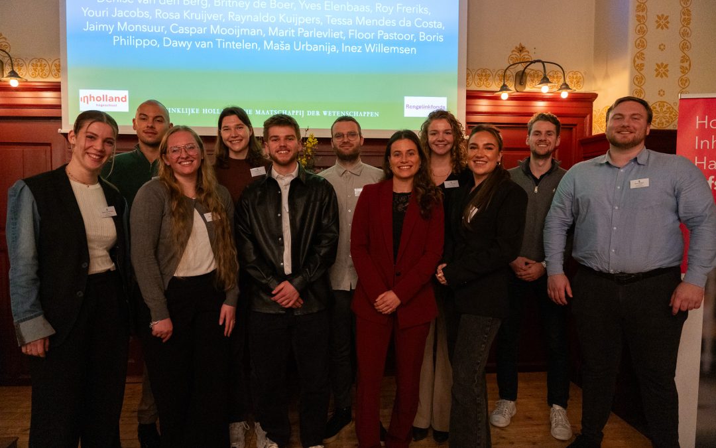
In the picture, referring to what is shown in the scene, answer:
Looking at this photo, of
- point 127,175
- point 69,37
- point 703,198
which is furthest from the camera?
point 69,37

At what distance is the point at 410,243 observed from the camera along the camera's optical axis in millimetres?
2279

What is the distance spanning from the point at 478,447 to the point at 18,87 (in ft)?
13.2

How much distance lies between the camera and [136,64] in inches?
139

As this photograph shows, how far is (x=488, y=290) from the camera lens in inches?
85.4

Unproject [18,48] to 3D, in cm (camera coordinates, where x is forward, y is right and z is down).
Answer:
(358, -265, -137)

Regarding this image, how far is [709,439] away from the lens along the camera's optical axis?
2.38m

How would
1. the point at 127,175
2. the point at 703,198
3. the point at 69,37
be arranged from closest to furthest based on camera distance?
the point at 703,198 → the point at 127,175 → the point at 69,37

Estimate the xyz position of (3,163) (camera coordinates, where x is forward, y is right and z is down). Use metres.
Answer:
(3.60, -2.79, -0.47)

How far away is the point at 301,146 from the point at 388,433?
5.34ft

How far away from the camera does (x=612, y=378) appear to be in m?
2.37

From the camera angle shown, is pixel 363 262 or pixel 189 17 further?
pixel 189 17

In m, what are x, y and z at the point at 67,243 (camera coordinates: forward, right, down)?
(1.89, -1.20, 0.08)

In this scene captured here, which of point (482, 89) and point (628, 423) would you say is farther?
point (482, 89)

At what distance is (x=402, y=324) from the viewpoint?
2268mm

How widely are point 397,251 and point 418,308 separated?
300mm

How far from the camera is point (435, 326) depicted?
2.63 meters

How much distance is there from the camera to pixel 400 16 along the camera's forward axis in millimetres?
3709

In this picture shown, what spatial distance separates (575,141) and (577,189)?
176 centimetres

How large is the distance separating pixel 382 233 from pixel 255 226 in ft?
2.13

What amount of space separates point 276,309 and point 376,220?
0.68 m

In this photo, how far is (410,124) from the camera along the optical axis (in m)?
3.79

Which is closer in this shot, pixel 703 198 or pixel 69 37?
pixel 703 198
